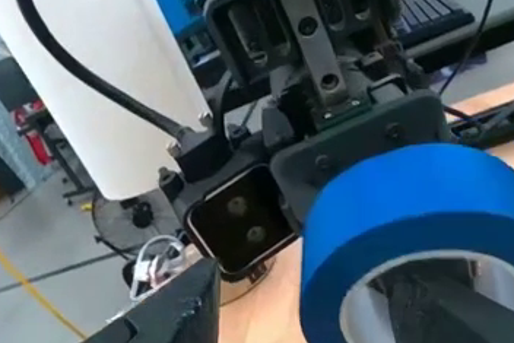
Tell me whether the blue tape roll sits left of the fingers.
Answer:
Nope
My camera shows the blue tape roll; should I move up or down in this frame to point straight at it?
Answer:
Up
